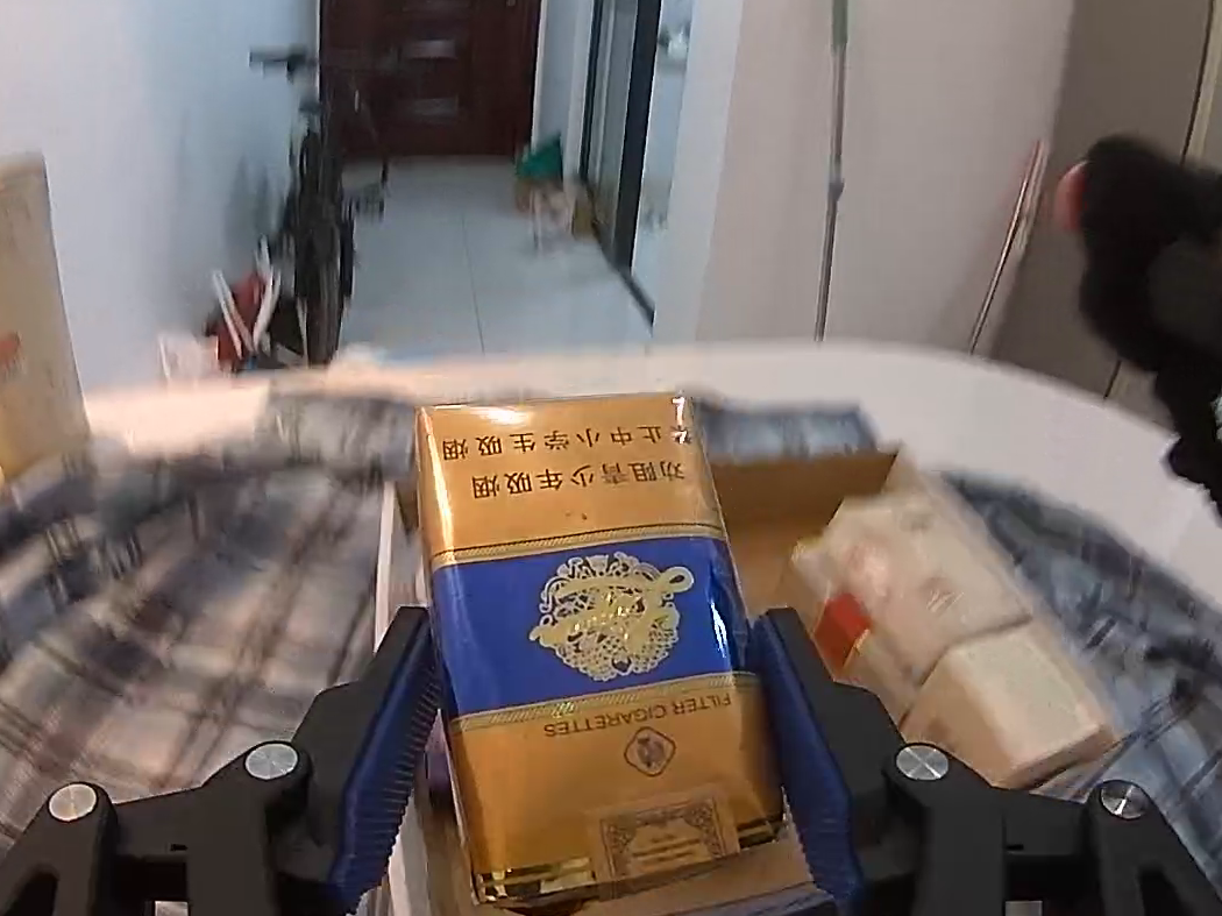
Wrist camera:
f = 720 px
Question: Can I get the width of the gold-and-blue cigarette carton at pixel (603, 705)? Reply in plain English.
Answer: 0.046m, roughly.

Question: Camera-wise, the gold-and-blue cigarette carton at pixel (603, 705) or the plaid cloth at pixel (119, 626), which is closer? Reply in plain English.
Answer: The closer one is the gold-and-blue cigarette carton.

